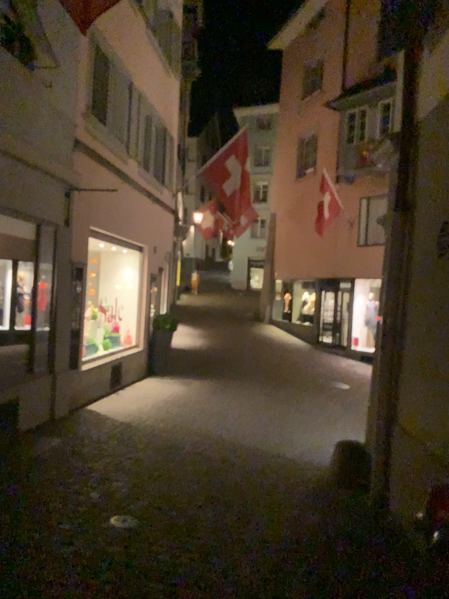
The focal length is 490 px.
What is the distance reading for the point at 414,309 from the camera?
13.6 ft

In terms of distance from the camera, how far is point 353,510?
4.02 meters

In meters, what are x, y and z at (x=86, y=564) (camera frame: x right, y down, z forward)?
(-0.81, 1.60, 2.89)

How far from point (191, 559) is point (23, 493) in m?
1.54

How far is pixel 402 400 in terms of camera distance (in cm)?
398

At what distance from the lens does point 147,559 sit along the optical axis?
9.97 ft

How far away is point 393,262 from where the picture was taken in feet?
14.5

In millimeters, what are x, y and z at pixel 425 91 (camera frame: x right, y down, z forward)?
(1722, -1718, 4176)

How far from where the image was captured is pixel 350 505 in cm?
412

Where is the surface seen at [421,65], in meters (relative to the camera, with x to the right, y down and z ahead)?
(1.69, -1.94, 4.19)

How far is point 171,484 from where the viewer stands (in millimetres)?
4430

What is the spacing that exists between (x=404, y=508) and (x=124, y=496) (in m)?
2.18

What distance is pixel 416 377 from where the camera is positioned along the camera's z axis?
3971 mm

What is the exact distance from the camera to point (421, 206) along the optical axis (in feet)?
13.8
